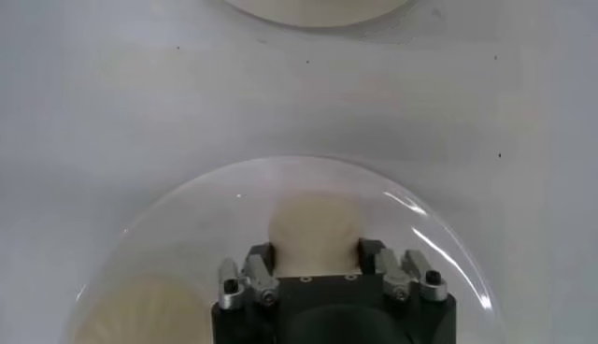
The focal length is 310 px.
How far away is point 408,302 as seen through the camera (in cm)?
14.4

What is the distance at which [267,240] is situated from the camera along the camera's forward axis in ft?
0.78

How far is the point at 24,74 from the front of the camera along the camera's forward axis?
249mm

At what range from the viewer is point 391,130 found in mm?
269

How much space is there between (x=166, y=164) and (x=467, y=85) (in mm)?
271

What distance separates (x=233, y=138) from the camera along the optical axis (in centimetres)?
25.7

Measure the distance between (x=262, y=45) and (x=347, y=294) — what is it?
8.58 inches

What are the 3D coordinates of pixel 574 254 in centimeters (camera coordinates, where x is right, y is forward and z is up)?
(23.3, 26.3, -6.8)

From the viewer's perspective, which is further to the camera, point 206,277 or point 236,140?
point 236,140

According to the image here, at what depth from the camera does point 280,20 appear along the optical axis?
0.872ft

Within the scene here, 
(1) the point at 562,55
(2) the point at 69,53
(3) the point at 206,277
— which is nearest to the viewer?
(3) the point at 206,277

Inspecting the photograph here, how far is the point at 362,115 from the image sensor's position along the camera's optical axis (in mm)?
269

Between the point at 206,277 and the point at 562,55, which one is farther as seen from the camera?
the point at 562,55

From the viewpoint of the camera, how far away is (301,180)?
23.6cm

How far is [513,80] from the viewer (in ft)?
0.92

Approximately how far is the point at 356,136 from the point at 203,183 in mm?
131

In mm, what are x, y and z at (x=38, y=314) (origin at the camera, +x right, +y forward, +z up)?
(-195, 228, -103)

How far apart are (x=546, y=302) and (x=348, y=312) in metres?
0.23

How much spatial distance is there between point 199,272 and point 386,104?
0.677ft

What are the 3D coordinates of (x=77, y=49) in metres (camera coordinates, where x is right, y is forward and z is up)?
(-0.188, 0.256, 0.105)

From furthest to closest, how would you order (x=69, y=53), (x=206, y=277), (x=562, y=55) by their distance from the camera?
(x=562, y=55), (x=69, y=53), (x=206, y=277)

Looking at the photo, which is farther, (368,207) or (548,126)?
(548,126)

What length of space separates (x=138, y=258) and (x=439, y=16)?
328 mm
